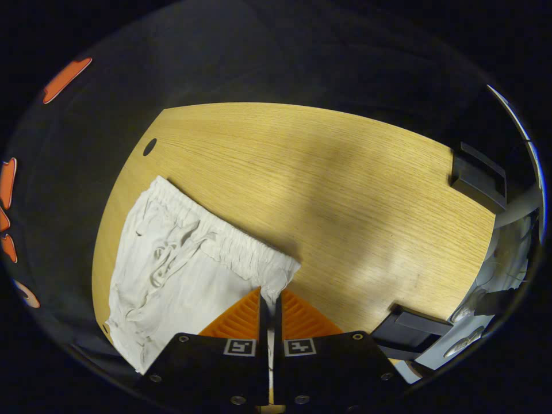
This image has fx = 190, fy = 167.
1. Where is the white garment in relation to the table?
The white garment is lying on the table.
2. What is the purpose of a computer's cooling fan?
It moves air to carry heat away from the components and prevent overheating.
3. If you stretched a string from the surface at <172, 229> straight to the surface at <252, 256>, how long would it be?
12.9 centimetres.
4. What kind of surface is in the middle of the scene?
A light wooden tabletop
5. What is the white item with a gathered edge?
A pair of shorts
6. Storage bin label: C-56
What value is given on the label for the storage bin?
C-56
